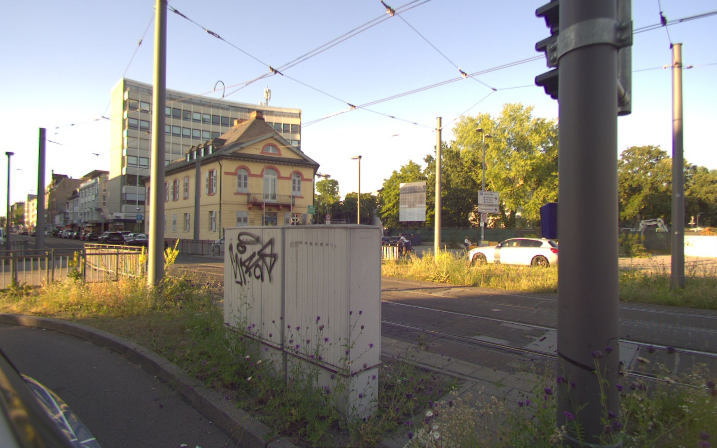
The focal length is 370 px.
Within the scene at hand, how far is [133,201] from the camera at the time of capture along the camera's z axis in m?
65.1

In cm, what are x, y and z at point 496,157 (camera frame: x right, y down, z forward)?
(2101, -931, 5454)

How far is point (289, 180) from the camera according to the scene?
1554 inches

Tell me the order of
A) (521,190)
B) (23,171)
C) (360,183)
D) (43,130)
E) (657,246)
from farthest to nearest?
(521,190)
(657,246)
(23,171)
(43,130)
(360,183)

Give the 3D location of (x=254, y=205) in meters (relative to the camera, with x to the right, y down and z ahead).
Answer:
(-9.79, -1.68, 36.96)

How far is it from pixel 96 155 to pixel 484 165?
58989 mm

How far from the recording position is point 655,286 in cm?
1009

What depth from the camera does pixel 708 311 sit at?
7292mm

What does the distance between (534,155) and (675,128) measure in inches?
1942

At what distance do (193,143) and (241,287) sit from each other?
68985 mm

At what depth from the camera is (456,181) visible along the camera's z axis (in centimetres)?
6043

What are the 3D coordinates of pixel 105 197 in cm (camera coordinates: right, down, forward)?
(-5267, -517, 7940)

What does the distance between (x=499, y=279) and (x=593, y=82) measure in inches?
398

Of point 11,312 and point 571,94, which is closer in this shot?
point 571,94

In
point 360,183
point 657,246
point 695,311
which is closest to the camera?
point 695,311

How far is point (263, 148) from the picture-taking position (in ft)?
126

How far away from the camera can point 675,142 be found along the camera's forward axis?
9.75 meters

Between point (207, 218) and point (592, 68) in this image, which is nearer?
point (592, 68)

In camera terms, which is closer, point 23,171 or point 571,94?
point 571,94

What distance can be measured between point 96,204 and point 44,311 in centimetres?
8883

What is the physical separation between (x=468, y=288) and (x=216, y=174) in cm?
3258

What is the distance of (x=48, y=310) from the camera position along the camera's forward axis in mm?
6409

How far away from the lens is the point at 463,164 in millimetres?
63261
